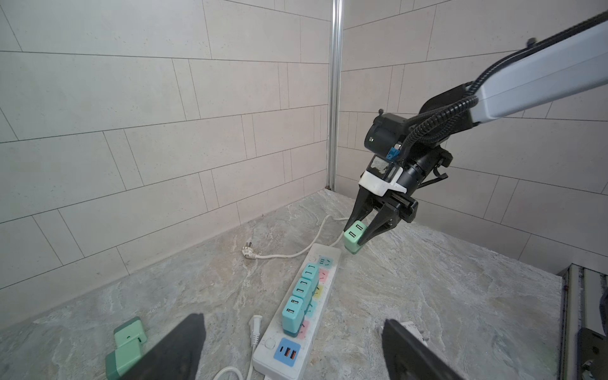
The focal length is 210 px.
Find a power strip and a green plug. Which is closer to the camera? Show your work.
Power strip: at (281, 364), depth ≈ 32.0 cm
Green plug: at (353, 234), depth ≈ 36.7 cm
Compare the depths: 32.0 < 36.7
Closer: power strip
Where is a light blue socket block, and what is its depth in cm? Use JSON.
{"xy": [294, 309], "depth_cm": 34.6}
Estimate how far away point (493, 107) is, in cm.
27.5
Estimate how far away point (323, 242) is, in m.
0.608
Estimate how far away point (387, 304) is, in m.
0.430
